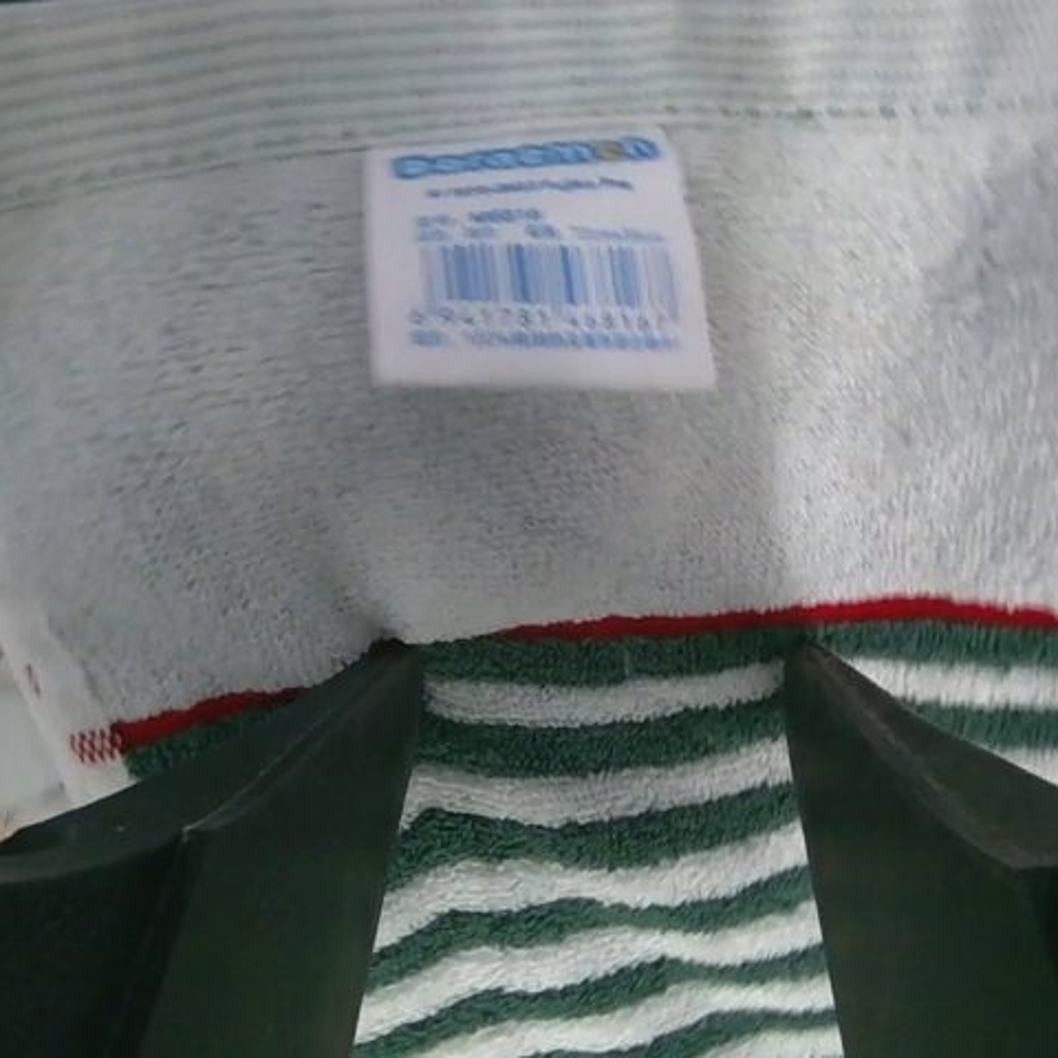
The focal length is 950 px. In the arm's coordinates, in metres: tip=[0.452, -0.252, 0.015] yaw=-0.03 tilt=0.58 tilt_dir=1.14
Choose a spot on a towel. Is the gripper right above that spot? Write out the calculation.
Towel: at (992, 170)
Going straight down, the gripper lands at: (600, 662)
Error right in the image ≈ 0.057 m
Error up in the image ≈ 0.073 m
Image right, in the arm's axes = (cos(yaw), sin(yaw)) = (cos(-0.03), sin(-0.03)) = (1.000, -0.030)
Image up, in the arm's axes = (-sin(yaw), cos(yaw)) = (0.030, 1.000)
Move = error right × image right + error up × image up = 0.057 × (1.000, -0.030) + 0.073 × (0.030, 1.000) = (0.059, 0.071) m
New position = tip + move = (0.452, -0.252) + (0.059, 0.071) = (0.511, -0.181) m
Distance to move = √(0.059² + 0.071²) = 0.092 m
Lined up (within 0.02 m)? 0.092 ≥ 0.02, so no
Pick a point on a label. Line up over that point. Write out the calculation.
Label: at (532, 243)
Going straight down, the gripper lands at: (600, 662)
Error right in the image ≈ -0.009 m
Error up in the image ≈ 0.063 m
Image right, in the arm's axes = (cos(yaw), sin(yaw)) = (cos(-0.03), sin(-0.03)) = (1.000, -0.030)
Image up, in the arm's axes = (-sin(yaw), cos(yaw)) = (0.030, 1.000)
Move = error right × image right + error up × image up = -0.009 × (1.000, -0.030) + 0.063 × (0.030, 1.000) = (-0.007, 0.063) m
New position = tip + move = (0.452, -0.252) + (-0.007, 0.063) = (0.445, -0.189) m
Distance to move = √((-0.007)² + 0.063²) = 0.063 m
Lined up before the move (within 0.02 m)? 0.063 ≥ 0.02, so no
